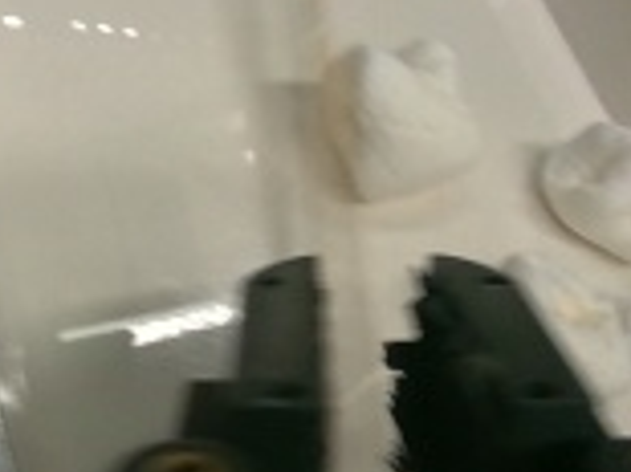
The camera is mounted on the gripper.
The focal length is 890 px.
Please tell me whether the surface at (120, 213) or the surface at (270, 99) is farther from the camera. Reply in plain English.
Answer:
Comparing the surface at (120, 213) with the surface at (270, 99), the object at greater depth is the surface at (270, 99).
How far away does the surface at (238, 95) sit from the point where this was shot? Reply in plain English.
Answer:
The depth at the surface at (238, 95) is 151 mm.
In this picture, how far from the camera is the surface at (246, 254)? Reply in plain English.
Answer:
The surface at (246, 254) lies at roughly 135 mm from the camera.
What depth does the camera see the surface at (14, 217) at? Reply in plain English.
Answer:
From the viewpoint of this photo, the surface at (14, 217) is 121 mm away.
